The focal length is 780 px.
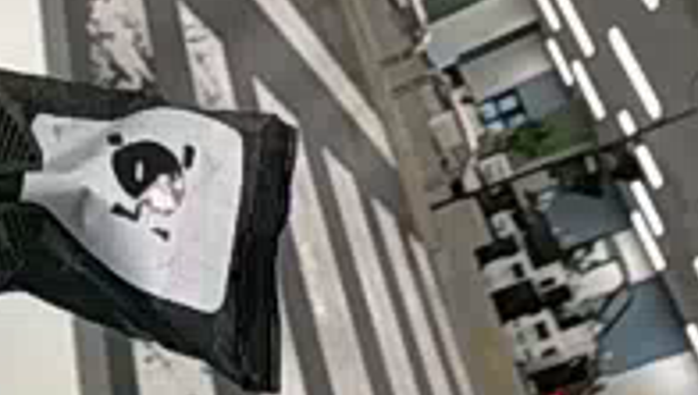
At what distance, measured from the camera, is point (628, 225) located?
7.708m

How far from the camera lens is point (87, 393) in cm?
170.7

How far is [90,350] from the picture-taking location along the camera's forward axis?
5.837ft

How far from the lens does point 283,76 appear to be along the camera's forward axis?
463.7 cm

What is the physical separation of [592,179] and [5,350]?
23.050ft

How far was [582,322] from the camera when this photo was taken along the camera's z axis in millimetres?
7847

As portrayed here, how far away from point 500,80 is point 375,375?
14.951ft

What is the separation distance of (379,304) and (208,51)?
1.882 meters

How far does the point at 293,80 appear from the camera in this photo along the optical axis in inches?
192.06

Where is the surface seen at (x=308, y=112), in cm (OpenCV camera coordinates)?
(-27.0, -54.0, 486.4)

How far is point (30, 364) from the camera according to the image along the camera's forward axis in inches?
18.93

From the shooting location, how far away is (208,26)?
364.5 cm

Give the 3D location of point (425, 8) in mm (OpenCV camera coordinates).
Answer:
(741, -1886, 7768)

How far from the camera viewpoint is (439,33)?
7777 mm

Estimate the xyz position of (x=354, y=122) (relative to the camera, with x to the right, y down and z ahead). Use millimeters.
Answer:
(26, -600, 6207)
